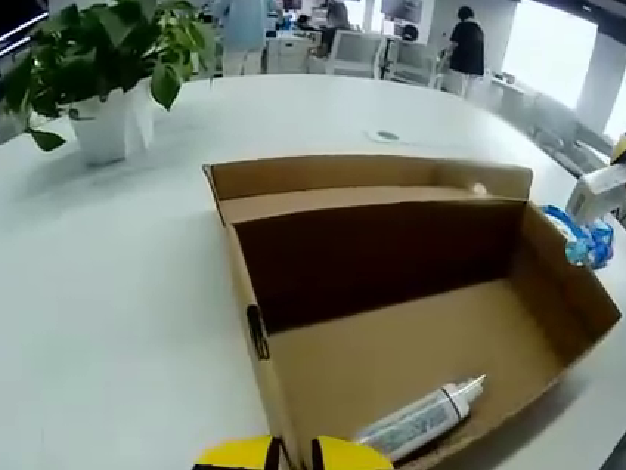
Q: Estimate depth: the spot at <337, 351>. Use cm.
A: 21.7 centimetres.
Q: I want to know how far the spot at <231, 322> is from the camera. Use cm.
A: 23.0 centimetres.
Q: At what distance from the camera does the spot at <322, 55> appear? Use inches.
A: 96.4 inches.
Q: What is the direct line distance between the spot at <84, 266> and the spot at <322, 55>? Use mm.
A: 2754 millimetres.
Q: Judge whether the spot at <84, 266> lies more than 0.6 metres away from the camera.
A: No.
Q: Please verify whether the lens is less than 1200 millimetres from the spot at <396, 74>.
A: No.
